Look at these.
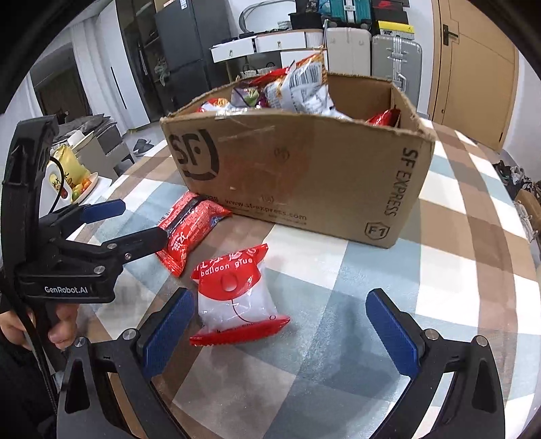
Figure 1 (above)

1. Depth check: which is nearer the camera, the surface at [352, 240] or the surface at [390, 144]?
The surface at [390, 144].
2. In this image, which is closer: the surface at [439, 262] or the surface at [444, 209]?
The surface at [439, 262].
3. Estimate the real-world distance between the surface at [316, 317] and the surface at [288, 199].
10.0 cm.
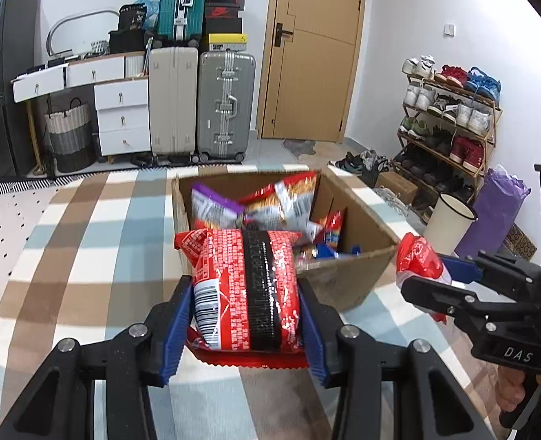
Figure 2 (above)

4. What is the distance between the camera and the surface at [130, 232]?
43.0 cm.
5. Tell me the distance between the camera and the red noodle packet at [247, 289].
10.6 cm.
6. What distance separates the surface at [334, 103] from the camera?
284.7 cm.
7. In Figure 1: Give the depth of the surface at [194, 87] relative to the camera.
180.1 cm.
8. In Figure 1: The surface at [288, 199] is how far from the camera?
17.6 cm.
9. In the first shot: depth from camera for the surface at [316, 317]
15.1 cm.
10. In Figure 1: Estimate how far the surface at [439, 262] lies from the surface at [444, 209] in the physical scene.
8.6 cm.
